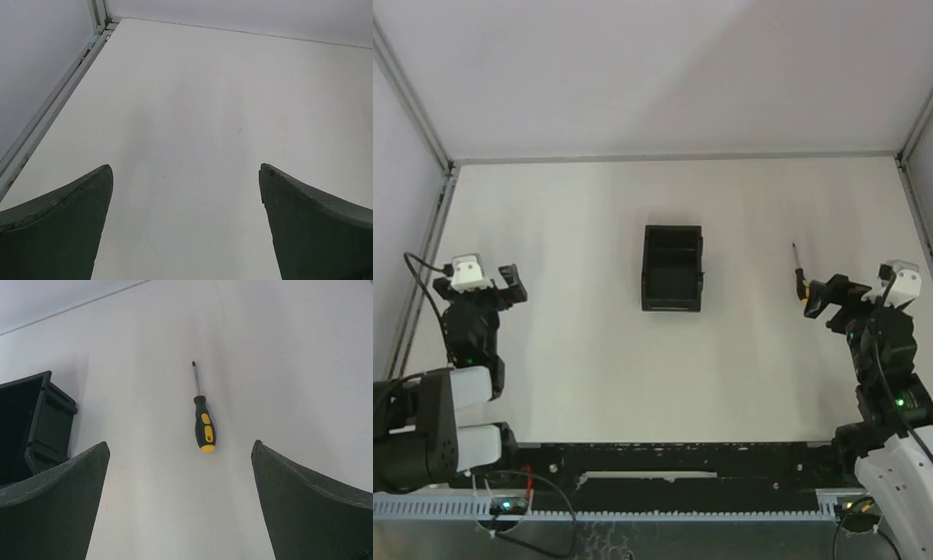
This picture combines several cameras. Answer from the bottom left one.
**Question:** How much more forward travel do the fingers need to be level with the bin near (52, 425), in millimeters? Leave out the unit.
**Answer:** 140

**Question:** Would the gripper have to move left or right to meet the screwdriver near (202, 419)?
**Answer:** right

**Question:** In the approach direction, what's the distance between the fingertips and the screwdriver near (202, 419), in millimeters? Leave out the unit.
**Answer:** 120

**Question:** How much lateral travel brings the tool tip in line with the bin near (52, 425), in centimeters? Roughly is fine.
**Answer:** left by 19

